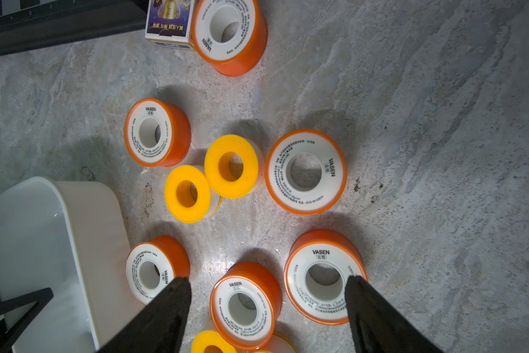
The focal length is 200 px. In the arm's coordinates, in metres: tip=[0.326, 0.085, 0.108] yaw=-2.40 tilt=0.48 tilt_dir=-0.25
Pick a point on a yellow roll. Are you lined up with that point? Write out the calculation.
Yellow roll: pixel (188, 210)
Going straight down, the gripper lands at: (294, 222)
Offset right in the picture ≈ -0.107 m
Offset up in the picture ≈ 0.009 m
Picture right, in the arm's axes = (cos(yaw), sin(yaw)) = (cos(-2.40), sin(-2.40)) = (-0.737, -0.675)
Picture up, in the arm's axes = (-sin(yaw), cos(yaw)) = (0.675, -0.737)
Move = offset right × picture right + offset up × picture up = -0.107 × (-0.737, -0.675) + 0.009 × (0.675, -0.737) = (0.085, 0.066) m
New position = tip + move = (0.326, 0.085) + (0.085, 0.066) = (0.411, 0.151) m
Length of the move = √(0.085² + 0.066²) = 0.108 m
Lined up (within 0.02 m)? 0.108 ≥ 0.02, so no
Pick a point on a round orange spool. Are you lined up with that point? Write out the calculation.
Round orange spool: pixel (233, 56)
Going straight down, the gripper lands at: (294, 222)
Offset right in the picture ≈ -0.054 m
Offset up in the picture ≈ 0.143 m
Picture right, in the arm's axes = (cos(yaw), sin(yaw)) = (cos(-2.40), sin(-2.40)) = (-0.737, -0.675)
Picture up, in the arm's axes = (-sin(yaw), cos(yaw)) = (0.675, -0.737)
Move = offset right × picture right + offset up × picture up = -0.054 × (-0.737, -0.675) + 0.143 × (0.675, -0.737) = (0.136, -0.069) m
New position = tip + move = (0.326, 0.085) + (0.136, -0.069) = (0.462, 0.016) m
Length of the move = √(0.136² + (-0.069)²) = 0.153 m
Lined up (within 0.02 m)? 0.153 ≥ 0.02, so no
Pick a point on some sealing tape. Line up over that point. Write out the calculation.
Sealing tape: pixel (162, 151)
Going straight down, the gripper lands at: (294, 222)
Offset right in the picture ≈ -0.137 m
Offset up in the picture ≈ 0.065 m
Picture right, in the arm's axes = (cos(yaw), sin(yaw)) = (cos(-2.40), sin(-2.40)) = (-0.737, -0.675)
Picture up, in the arm's axes = (-sin(yaw), cos(yaw)) = (0.675, -0.737)
Move = offset right × picture right + offset up × picture up = -0.137 × (-0.737, -0.675) + 0.065 × (0.675, -0.737) = (0.145, 0.045) m
New position = tip + move = (0.326, 0.085) + (0.145, 0.045) = (0.471, 0.130) m
Length of the move = √(0.145² + 0.045²) = 0.152 m
Lined up before the move (within 0.02 m)? 0.152 ≥ 0.02, so no
